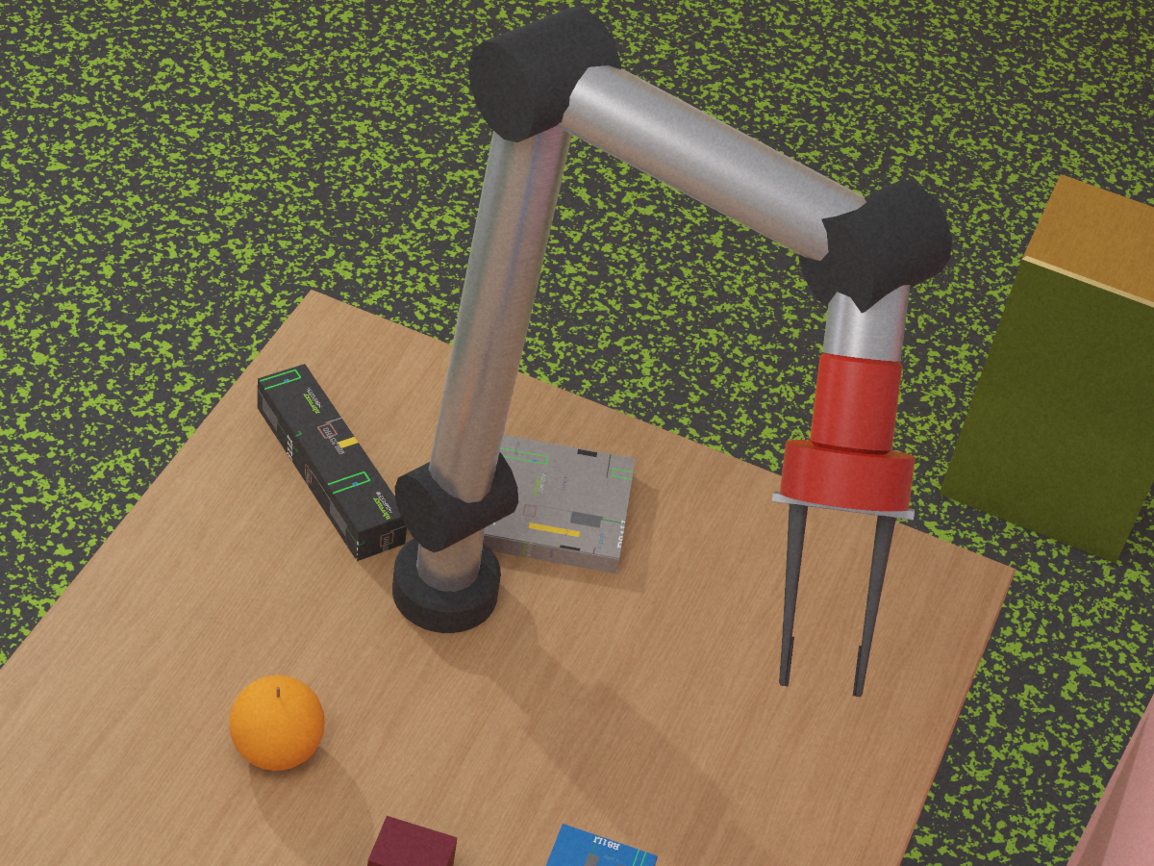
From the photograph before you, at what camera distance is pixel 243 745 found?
64.95 inches

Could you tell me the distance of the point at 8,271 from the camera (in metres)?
3.016

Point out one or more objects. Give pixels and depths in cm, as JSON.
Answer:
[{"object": "box", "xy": [331, 462], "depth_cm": 186.0}]

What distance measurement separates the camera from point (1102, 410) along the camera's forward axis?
2.725 m

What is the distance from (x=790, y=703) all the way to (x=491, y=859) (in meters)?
0.292

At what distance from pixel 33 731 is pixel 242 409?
1.246 ft

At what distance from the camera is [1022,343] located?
106.67 inches

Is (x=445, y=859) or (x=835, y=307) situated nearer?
(x=835, y=307)

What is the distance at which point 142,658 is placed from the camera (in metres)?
1.743

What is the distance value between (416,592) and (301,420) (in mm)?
209

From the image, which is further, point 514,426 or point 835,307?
point 514,426

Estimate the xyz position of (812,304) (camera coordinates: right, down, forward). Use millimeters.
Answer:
(339, -185, 3166)

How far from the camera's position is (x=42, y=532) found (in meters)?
2.706

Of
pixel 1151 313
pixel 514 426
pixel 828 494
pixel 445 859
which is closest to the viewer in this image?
pixel 828 494

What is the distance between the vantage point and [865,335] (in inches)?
54.99

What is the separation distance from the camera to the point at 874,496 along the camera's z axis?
1391 millimetres

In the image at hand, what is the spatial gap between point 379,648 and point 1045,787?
44.65 inches

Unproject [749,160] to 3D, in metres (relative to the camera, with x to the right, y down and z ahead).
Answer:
(0.109, -0.172, 1.389)
